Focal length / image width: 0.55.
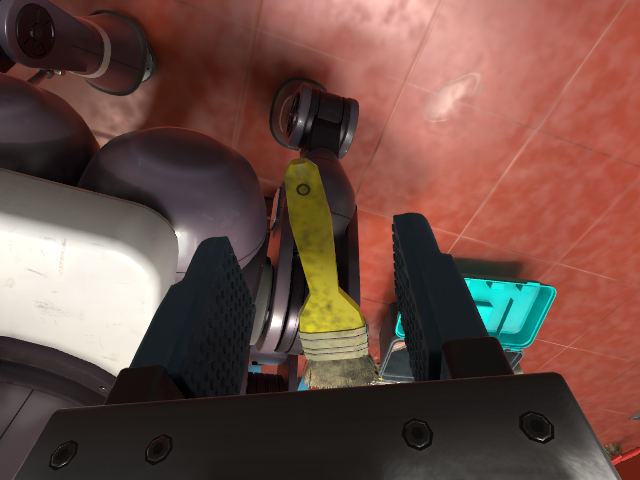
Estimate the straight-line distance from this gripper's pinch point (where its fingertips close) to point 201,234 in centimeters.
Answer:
14.9

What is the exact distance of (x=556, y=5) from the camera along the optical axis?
2.041ft

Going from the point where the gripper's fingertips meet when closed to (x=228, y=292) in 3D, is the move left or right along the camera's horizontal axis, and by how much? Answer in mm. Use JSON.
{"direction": "left", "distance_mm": 29}

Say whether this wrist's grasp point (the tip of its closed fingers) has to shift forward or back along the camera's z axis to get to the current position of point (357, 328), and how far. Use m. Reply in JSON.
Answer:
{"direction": "forward", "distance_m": 0.081}

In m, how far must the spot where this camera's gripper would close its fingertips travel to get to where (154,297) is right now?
0.137

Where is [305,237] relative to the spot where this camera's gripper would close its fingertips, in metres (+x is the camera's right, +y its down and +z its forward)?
(-0.006, -0.011, 0.043)

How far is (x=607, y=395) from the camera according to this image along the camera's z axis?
140.9 centimetres

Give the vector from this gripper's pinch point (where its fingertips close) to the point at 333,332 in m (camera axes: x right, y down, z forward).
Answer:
(0.009, 0.045, 0.082)

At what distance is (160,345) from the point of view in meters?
0.087

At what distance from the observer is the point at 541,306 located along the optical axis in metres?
0.940

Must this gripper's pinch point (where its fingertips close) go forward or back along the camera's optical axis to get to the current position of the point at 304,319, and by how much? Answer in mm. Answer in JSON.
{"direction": "forward", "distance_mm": 79}

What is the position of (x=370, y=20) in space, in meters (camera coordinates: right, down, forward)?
(0.090, -0.391, 0.640)

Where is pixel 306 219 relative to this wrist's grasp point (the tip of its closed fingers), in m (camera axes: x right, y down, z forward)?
(-0.005, -0.019, 0.036)

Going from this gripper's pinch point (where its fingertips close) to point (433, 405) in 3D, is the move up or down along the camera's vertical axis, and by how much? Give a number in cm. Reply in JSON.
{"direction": "down", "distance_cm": 1.8}

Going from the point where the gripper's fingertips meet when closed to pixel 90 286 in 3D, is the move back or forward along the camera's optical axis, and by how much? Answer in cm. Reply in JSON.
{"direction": "forward", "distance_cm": 8.0}

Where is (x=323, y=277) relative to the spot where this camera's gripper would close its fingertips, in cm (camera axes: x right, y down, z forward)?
(0.3, 1.0, 5.8)

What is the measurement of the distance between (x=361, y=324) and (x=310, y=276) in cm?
4.8

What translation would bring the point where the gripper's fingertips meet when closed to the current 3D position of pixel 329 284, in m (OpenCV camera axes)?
(0.006, 0.014, 0.061)

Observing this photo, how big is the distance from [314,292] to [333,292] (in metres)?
0.010

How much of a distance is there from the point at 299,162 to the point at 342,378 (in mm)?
158
